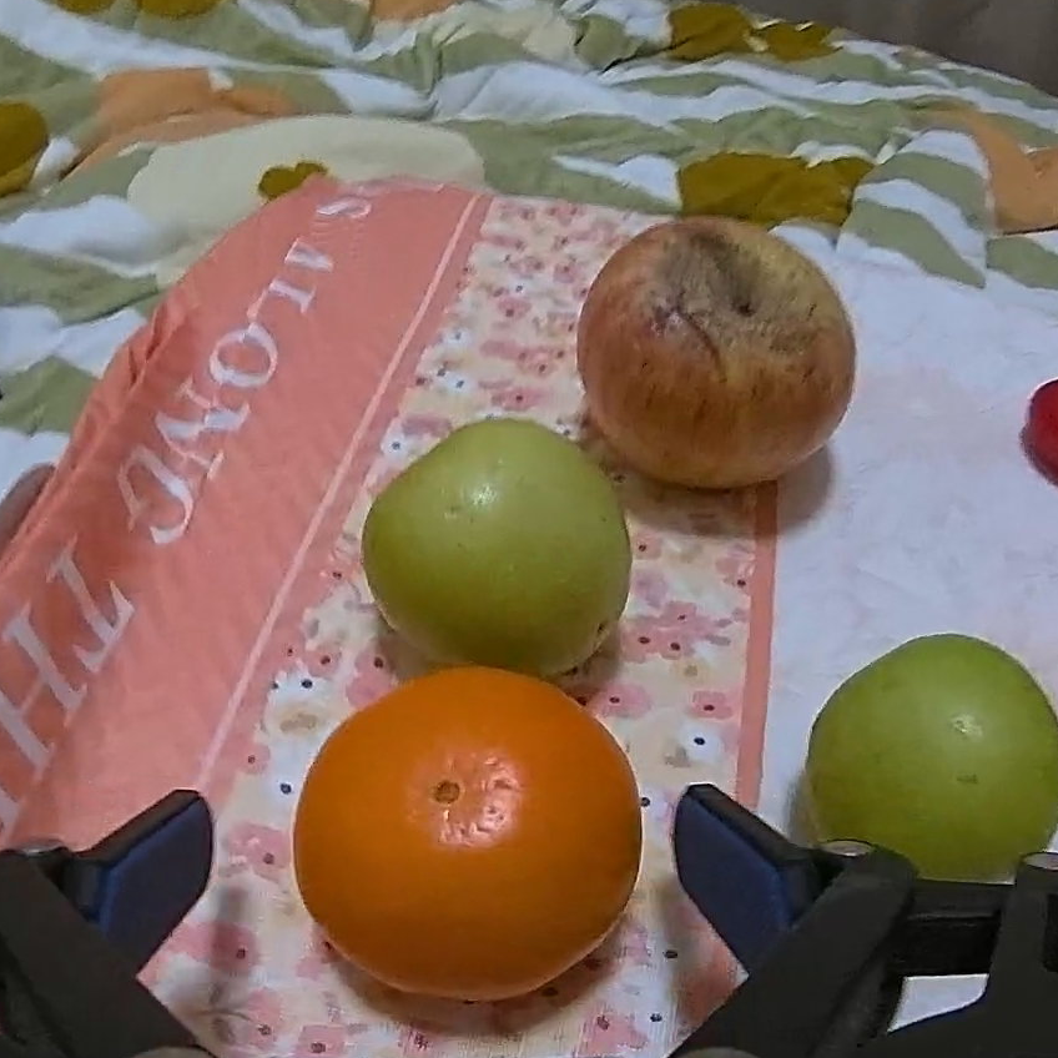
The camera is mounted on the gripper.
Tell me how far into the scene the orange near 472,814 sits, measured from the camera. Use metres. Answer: 0.139 m
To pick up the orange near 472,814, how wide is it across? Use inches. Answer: 2.2 in
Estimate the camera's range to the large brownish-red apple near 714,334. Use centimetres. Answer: 19.9 cm
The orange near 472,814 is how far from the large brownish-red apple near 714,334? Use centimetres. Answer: 12.4 cm
